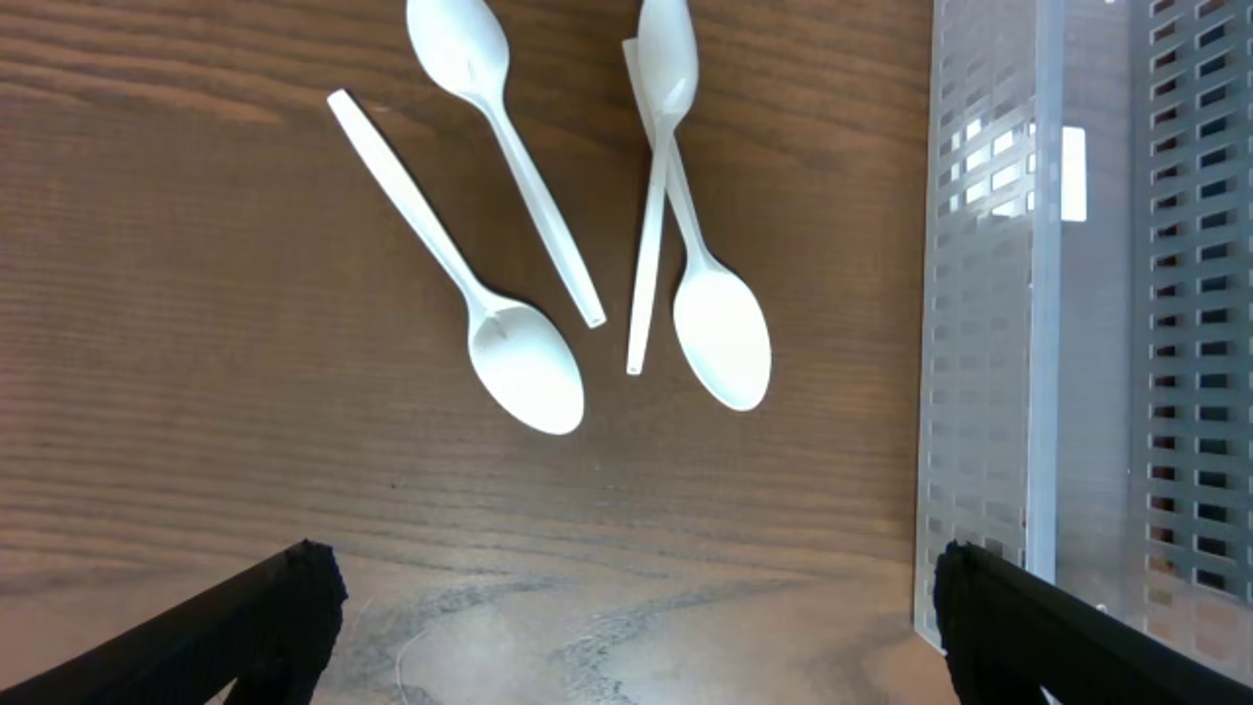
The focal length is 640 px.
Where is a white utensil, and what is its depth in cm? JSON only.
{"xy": [519, 351], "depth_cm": 25.6}
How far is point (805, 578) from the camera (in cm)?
27.4
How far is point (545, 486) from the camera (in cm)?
26.3
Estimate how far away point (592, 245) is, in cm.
27.1
